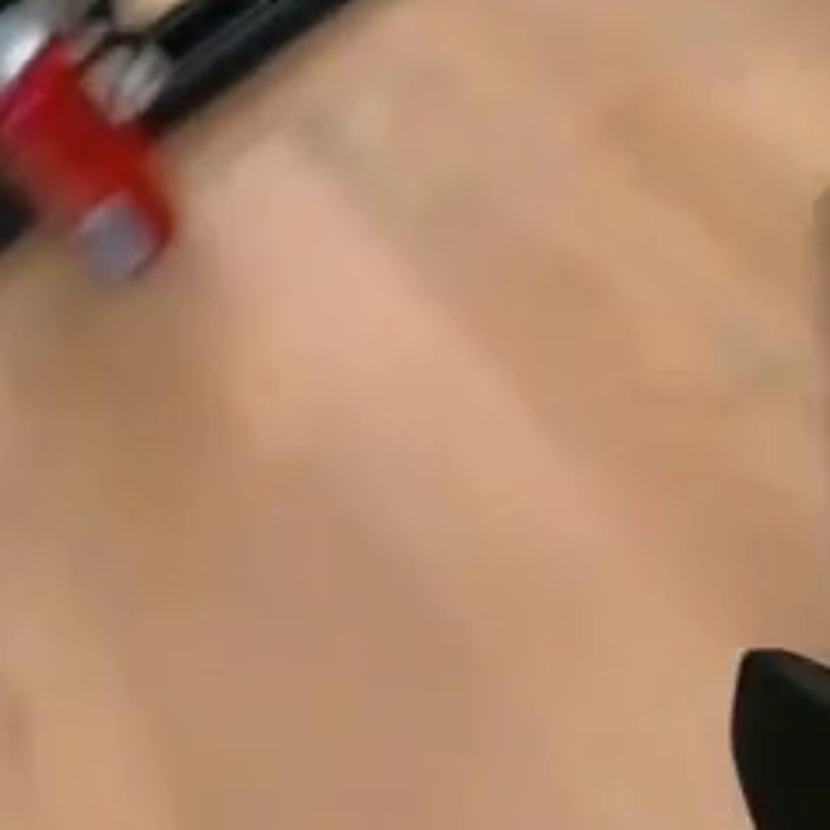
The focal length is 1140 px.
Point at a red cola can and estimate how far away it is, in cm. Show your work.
Pixel: (68, 152)
Edges: (18, 187), (107, 109)
Apparent span = √((107 - 18)² + (187 - 109)²) = 118 px
Actual span ≈ 5.4 cm
Distance from the camera = focal length · actual span / apparent span = 1140 · 5.4 / 118 = 52.2 cm
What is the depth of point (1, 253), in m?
0.640
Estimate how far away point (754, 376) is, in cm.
39.9
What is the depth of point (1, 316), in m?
0.611
